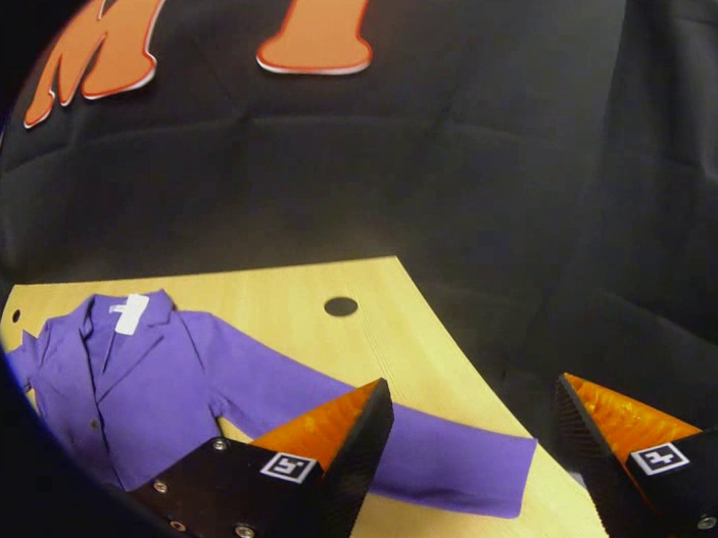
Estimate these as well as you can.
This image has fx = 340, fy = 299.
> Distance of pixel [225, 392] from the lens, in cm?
Around 36.5 centimeters.
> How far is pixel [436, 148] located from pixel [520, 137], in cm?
It comes to 16.6 centimeters.
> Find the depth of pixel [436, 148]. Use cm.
About 51.5 centimeters from the camera.
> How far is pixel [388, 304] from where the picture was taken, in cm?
About 55.6 centimeters from the camera.
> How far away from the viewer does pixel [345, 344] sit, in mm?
About 461 millimeters.
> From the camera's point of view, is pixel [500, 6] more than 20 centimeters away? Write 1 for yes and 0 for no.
1
